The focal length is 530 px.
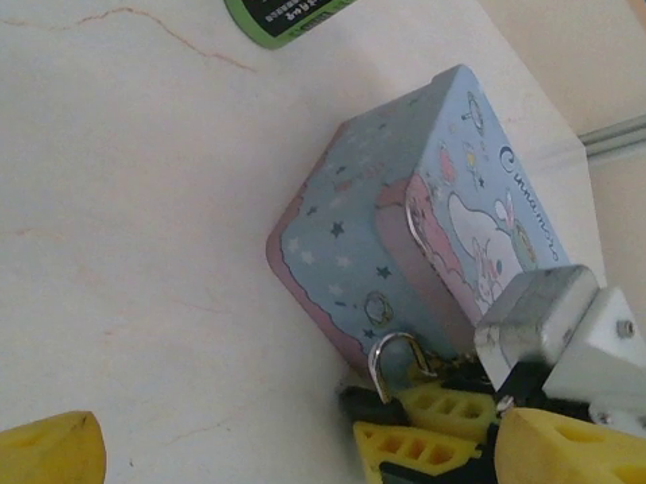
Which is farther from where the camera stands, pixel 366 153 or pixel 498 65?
pixel 498 65

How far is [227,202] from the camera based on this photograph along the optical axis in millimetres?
227

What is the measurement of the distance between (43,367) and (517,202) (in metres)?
0.23

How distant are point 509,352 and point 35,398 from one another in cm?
13.8

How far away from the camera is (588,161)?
0.84 metres

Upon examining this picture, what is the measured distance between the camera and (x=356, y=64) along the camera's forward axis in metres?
0.34

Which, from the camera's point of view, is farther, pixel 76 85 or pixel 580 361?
pixel 76 85

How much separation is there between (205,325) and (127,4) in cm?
13.2

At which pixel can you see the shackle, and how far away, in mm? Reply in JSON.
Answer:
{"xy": [395, 352], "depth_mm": 241}

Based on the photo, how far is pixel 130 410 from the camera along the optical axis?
0.17 meters

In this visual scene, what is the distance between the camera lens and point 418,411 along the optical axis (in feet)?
0.75

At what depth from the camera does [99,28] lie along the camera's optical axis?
7.67 inches

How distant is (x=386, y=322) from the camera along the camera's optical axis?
0.23m

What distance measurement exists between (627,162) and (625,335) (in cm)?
76.2

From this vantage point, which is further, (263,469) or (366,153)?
(366,153)

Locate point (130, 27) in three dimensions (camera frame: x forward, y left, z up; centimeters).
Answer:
(20.6, 7.7, 8.6)

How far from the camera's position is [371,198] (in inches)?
8.17

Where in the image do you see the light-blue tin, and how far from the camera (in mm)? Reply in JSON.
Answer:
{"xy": [425, 228], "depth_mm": 199}

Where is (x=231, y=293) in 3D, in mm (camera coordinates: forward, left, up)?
(217, 38, -21)
